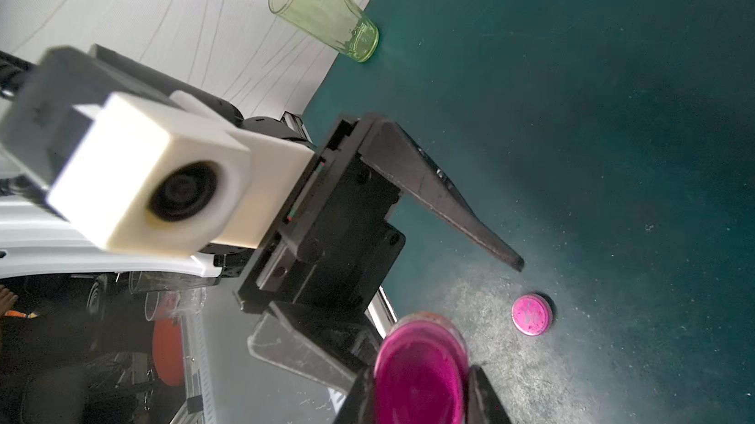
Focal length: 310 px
Question: What's the depth to the pink lid @ column 532, row 313?
(A) 5in
(B) 11in
Answer: B

Question: Would the pink lid @ column 532, row 313 go between two walls 3in apart?
(A) No
(B) Yes
Answer: B

Question: How far are the pink lid @ column 532, row 313 and the magenta lid @ column 422, row 354 from each other?
(A) 3in
(B) 1in
(C) 5in
(D) 8in
Answer: D

